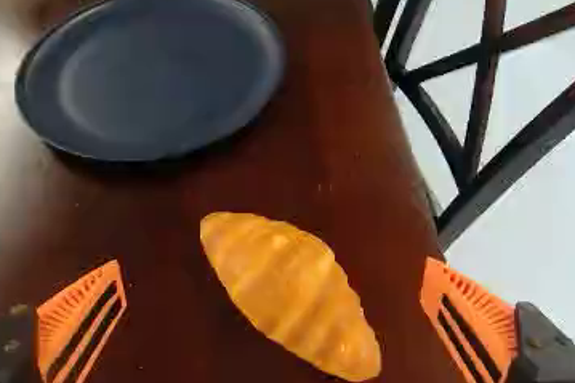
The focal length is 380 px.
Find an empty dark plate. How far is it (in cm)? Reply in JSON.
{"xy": [152, 79], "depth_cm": 37.6}
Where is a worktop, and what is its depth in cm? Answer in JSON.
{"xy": [66, 194], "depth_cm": 30.7}
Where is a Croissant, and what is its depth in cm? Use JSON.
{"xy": [290, 294], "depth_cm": 21.7}
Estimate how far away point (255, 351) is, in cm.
23.9
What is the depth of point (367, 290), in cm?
26.0
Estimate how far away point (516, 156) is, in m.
0.48
